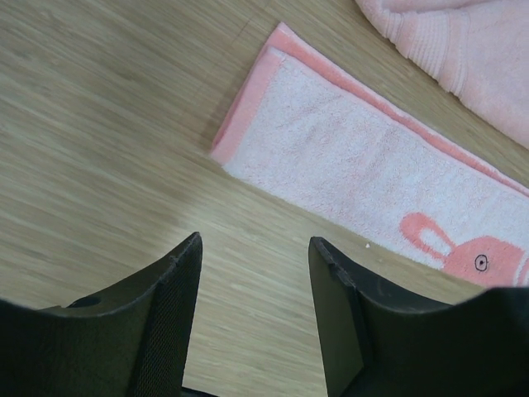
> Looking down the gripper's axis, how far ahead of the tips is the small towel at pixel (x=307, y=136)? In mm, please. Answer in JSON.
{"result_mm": 153}
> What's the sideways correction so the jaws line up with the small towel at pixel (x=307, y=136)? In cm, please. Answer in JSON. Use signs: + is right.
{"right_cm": 4.4}
